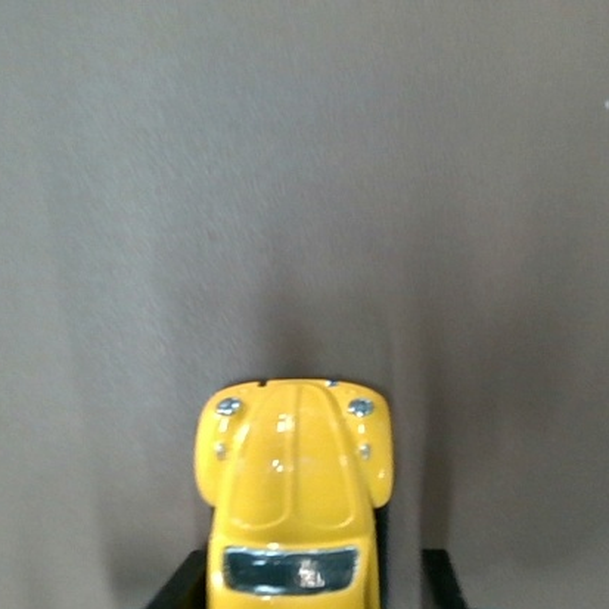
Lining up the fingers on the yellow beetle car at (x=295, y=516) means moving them 0.2 centimeters left and 3.3 centimeters up.
